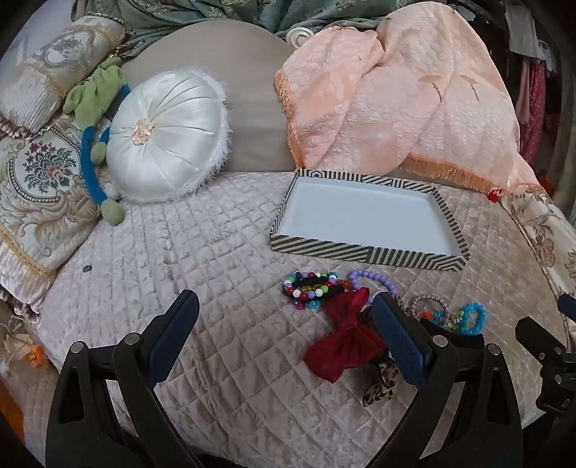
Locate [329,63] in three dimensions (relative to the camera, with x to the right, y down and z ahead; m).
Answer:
(0.108, -0.424, 0.417)

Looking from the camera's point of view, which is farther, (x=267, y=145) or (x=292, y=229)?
(x=267, y=145)

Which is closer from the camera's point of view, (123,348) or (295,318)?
(123,348)

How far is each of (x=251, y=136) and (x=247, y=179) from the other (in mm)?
130

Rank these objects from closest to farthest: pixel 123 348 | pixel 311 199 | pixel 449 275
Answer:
1. pixel 123 348
2. pixel 449 275
3. pixel 311 199

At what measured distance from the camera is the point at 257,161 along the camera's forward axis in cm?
61.5

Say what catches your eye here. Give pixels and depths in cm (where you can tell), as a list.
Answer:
- white round satin cushion (165, 136): 42.9 cm
- green-and-blue plush toy (94, 119)
- shallow striped box (367, 252): 30.4 cm
- purple bead bracelet (375, 277)
- leopard-print clip (381, 385): 16.0 cm
- blue bead bracelet (471, 316)

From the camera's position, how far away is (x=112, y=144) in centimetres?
44.1

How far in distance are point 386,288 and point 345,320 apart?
0.10 m

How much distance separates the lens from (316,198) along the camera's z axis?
456 millimetres

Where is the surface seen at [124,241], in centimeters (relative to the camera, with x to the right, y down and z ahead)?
(-34.9, 1.2, 39.2)

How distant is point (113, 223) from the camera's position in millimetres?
436

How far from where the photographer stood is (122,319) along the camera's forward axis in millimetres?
252

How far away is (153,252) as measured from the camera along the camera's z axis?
0.36m

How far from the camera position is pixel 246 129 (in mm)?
557

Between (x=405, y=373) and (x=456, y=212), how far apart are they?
505 mm

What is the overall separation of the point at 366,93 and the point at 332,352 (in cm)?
55.3

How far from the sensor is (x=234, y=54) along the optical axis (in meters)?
0.45
